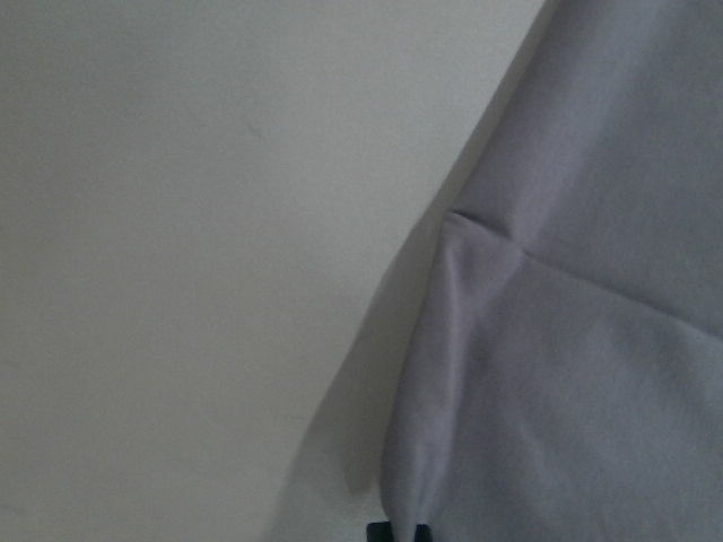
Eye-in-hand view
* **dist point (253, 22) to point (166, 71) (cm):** 3.4
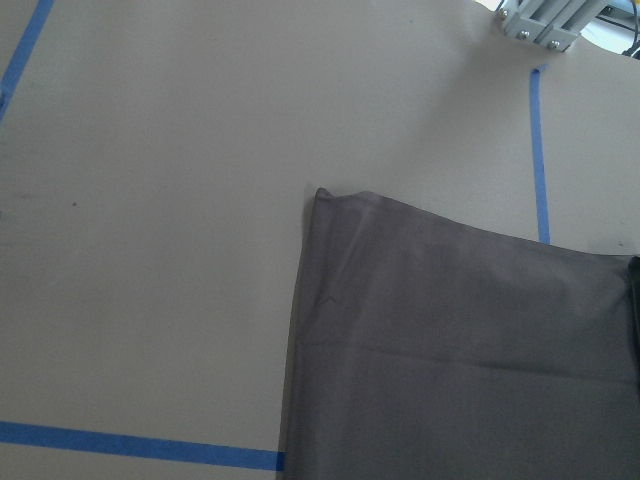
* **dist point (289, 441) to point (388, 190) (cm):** 18.7
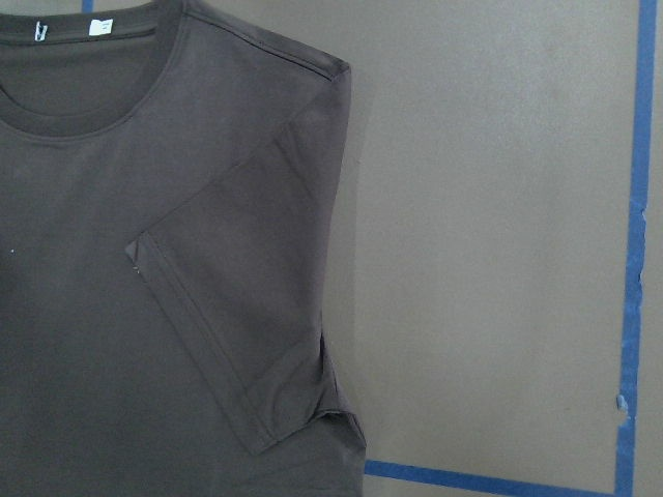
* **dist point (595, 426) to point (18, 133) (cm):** 46.1
